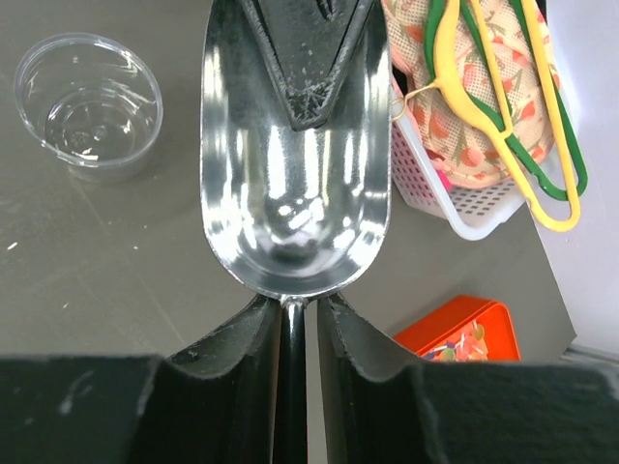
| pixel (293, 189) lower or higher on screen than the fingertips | higher |
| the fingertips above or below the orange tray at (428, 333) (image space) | above |
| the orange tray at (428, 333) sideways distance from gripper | right 15 cm |
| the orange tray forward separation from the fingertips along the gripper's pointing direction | 12 cm |
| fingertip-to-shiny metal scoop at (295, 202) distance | 4 cm |
